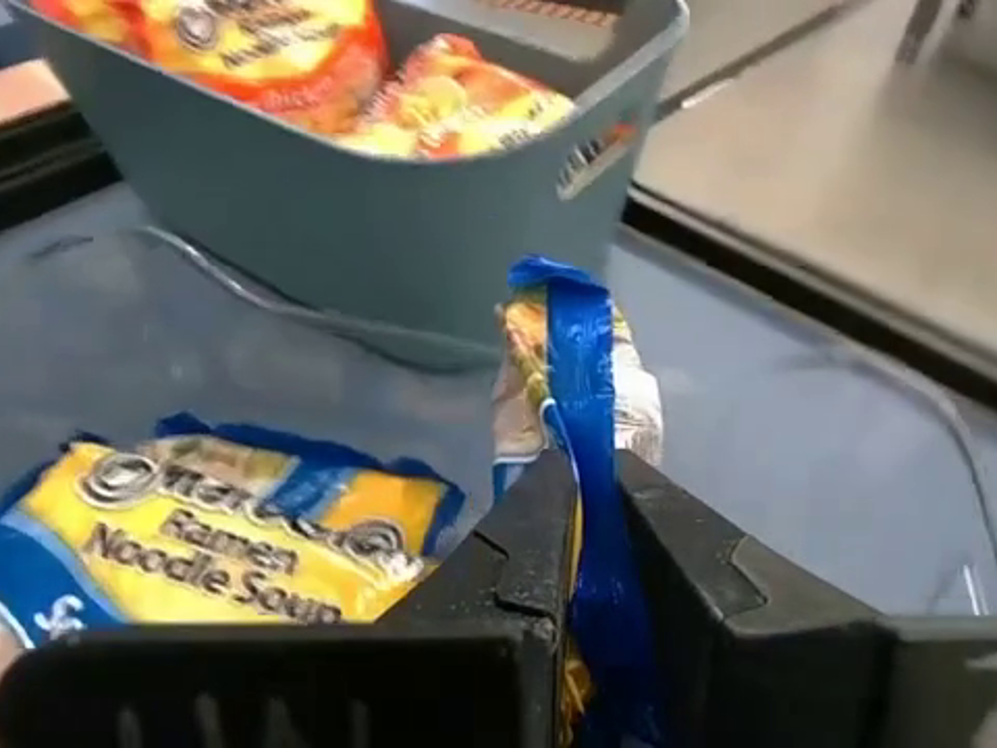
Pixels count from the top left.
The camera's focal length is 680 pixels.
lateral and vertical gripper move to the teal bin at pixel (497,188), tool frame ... left: 1.0 inches / up: 1.4 inches
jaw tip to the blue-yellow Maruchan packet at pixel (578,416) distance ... 0.5 inches
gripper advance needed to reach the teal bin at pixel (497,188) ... 5.1 inches
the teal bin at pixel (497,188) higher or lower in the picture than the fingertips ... higher
